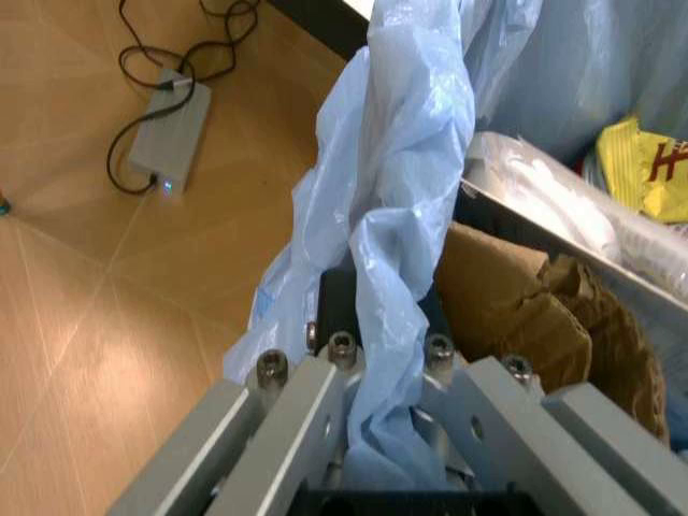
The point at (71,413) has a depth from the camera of 28.4 inches.
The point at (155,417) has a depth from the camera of 30.6 inches.
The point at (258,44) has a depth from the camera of 47.0 inches.
